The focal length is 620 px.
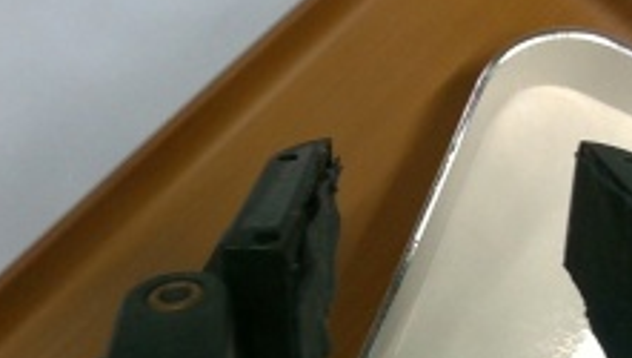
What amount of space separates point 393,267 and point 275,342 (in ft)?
0.261

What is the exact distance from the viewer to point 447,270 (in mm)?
155

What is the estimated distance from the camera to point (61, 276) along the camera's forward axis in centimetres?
15.0

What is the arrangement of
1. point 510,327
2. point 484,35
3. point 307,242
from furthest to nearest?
point 484,35 > point 510,327 > point 307,242

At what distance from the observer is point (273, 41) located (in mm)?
161

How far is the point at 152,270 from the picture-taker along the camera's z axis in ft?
0.502

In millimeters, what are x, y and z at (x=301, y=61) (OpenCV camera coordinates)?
(-3, -31, 167)

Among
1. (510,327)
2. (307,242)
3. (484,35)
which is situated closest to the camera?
(307,242)

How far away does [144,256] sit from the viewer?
0.154 m

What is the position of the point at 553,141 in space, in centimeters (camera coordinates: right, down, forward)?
(6.6, -1.0, 16.5)

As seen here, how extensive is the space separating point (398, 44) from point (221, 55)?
48mm

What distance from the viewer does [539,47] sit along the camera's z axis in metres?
0.158

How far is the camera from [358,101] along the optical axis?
166mm

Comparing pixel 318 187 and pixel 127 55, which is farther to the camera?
pixel 127 55

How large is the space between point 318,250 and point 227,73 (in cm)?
7.9

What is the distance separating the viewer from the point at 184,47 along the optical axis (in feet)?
0.563

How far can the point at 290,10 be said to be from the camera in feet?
0.538

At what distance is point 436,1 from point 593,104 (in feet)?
0.176

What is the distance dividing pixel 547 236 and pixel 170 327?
0.117 metres

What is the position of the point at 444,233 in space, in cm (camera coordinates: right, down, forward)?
(3.3, 1.4, 15.7)

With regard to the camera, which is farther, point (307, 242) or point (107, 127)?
point (107, 127)

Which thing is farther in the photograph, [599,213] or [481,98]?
[481,98]

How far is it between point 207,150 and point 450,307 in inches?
2.85
